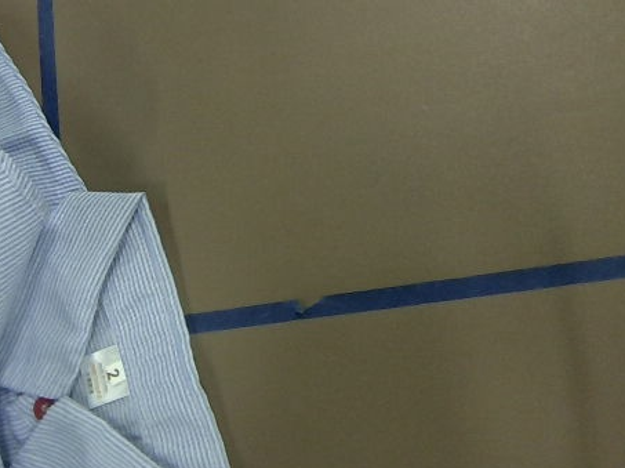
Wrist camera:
| width (the small white neck label) | 2.1 cm |
